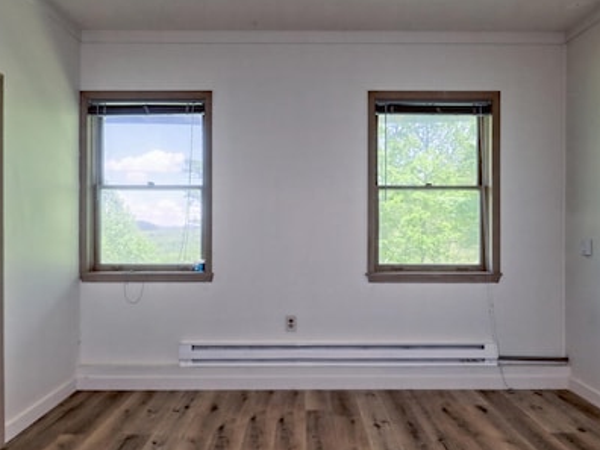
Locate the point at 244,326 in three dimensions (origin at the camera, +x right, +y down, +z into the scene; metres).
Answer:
(-0.44, 0.81, 3.54)

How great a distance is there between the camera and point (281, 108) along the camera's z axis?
142 inches

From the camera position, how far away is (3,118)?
263 cm

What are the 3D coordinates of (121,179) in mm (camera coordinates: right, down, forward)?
(-1424, -358, 3643)

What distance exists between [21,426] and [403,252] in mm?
2881

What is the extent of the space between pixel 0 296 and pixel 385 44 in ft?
10.4

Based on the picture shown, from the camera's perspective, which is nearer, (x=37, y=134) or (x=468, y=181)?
(x=37, y=134)

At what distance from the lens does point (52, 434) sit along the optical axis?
8.91ft

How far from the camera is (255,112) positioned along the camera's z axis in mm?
3602

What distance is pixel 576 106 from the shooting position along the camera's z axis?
3.46 m

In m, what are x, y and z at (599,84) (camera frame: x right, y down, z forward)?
(2.09, -0.98, 3.21)

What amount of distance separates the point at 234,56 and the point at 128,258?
71.0 inches

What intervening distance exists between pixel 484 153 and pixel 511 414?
196 centimetres

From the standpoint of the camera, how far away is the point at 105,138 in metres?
3.66

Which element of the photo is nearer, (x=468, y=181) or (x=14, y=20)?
(x=14, y=20)

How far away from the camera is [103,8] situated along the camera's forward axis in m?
3.24

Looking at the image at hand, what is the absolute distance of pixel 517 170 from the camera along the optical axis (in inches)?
141

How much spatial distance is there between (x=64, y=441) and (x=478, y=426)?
8.31ft

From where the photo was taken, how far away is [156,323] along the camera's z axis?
3.54m

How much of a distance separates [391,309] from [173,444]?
1851 millimetres
